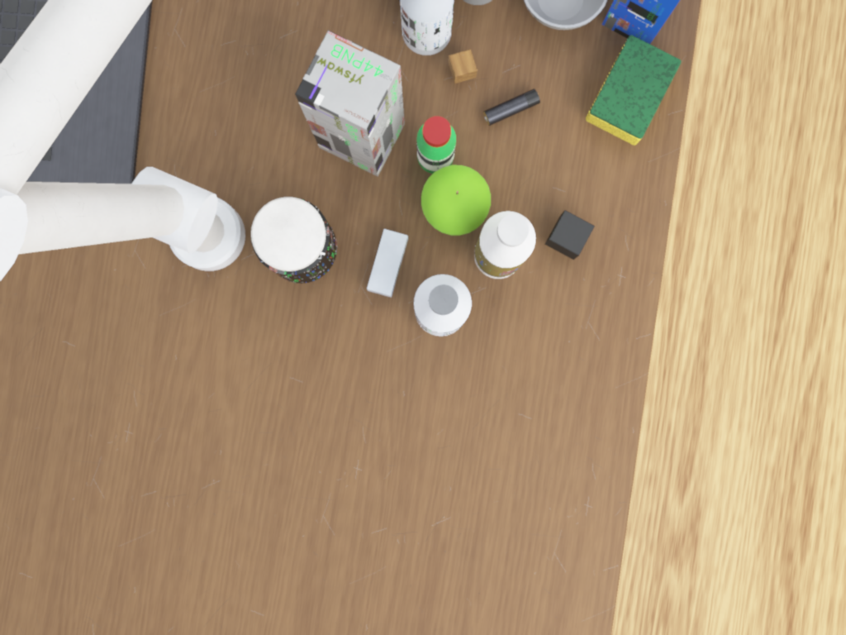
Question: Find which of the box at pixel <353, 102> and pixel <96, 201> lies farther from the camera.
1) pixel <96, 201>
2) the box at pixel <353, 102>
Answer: 2

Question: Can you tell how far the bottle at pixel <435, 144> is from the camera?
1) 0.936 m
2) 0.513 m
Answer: 1

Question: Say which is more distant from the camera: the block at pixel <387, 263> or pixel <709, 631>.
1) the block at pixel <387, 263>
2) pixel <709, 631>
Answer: 2

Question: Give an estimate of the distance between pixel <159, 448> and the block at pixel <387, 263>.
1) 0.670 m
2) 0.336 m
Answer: 2

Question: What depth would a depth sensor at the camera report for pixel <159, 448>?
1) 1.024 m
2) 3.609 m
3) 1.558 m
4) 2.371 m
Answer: 1

